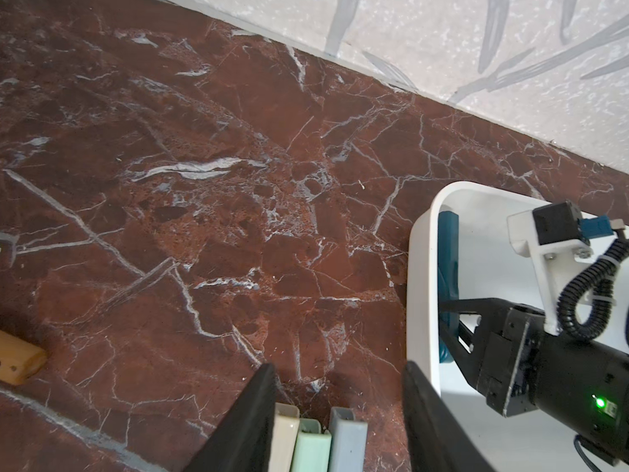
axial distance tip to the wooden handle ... 69 mm
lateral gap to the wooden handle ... 216 mm to the left
